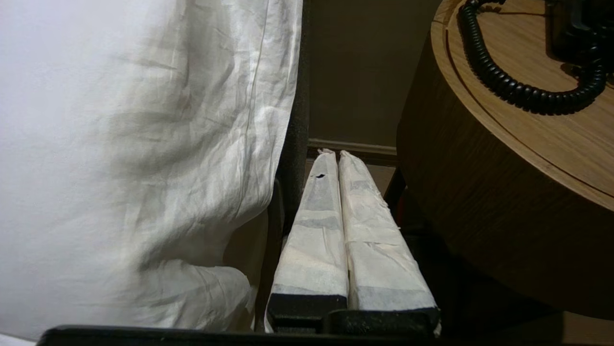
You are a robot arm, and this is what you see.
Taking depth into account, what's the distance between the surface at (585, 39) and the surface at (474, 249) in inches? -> 8.3
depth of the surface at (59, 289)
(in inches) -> 5.9
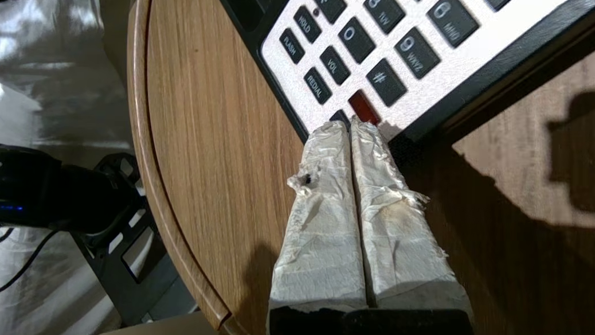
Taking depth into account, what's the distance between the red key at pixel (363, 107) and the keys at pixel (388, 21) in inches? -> 1.3
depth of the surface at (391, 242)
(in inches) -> 3.1
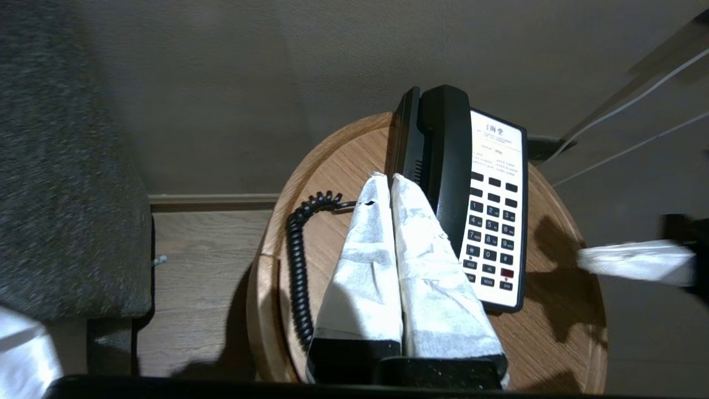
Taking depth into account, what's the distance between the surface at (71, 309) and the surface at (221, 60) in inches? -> 11.2
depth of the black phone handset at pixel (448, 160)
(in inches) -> 12.9
